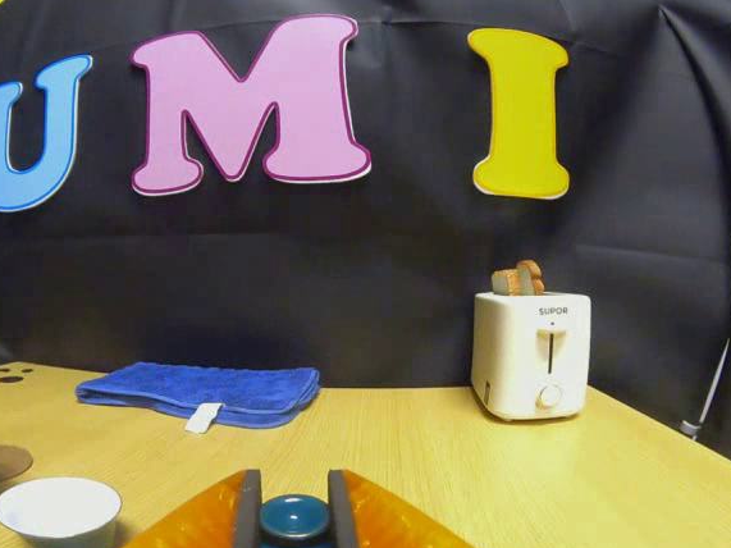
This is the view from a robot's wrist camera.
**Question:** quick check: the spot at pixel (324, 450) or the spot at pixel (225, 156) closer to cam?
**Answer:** The spot at pixel (324, 450).

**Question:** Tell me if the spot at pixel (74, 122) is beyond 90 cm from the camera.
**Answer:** Nope.

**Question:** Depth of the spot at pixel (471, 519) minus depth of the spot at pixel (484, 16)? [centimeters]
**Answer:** Around -27.5 cm.

